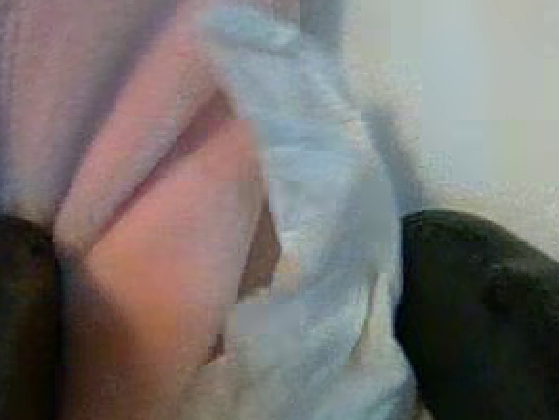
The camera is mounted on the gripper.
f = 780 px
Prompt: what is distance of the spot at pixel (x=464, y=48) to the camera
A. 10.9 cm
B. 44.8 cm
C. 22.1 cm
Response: A

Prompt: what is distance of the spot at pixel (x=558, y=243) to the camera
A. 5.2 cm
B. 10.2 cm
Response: B

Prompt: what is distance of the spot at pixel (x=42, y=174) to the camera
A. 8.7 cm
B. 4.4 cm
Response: A

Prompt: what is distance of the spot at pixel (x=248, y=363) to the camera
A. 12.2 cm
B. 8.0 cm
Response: B

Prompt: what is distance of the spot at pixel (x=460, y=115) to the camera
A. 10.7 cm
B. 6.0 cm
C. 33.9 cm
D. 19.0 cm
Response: A

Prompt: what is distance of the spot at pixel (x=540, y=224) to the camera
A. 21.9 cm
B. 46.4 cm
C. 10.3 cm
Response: C

